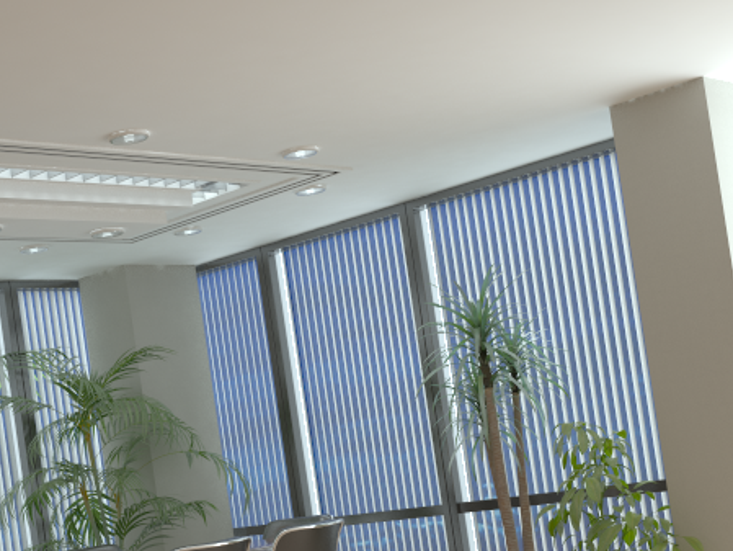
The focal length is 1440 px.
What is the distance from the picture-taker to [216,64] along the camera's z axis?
21.8 ft

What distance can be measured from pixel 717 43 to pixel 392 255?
3.87 m

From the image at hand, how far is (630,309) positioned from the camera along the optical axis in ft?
32.3

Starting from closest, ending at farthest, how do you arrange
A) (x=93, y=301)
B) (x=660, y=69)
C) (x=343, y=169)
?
(x=660, y=69), (x=343, y=169), (x=93, y=301)

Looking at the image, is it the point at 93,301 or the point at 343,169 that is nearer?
the point at 343,169

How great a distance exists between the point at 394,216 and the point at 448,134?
2250 millimetres

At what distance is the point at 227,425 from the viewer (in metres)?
12.3

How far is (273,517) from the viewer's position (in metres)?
11.9

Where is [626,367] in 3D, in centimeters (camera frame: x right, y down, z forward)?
(174, 63, 987)

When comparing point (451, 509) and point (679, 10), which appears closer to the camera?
point (679, 10)

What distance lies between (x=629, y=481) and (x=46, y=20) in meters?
5.61

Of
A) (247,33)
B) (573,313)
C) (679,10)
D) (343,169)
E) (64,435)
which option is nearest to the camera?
(247,33)

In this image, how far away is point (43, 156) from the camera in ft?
25.2

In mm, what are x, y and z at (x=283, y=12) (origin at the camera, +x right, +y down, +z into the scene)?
(-349, -1073, 6080)

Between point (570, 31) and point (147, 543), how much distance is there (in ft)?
20.1

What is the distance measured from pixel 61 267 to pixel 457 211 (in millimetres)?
3152

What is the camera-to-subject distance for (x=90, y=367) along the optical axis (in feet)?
39.7

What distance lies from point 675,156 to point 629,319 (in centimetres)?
163

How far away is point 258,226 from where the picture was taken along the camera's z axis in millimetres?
10917

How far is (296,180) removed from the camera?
9.40m

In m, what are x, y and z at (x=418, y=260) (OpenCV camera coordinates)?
(0.38, -0.10, 10.80)

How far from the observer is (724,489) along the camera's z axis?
8.32m
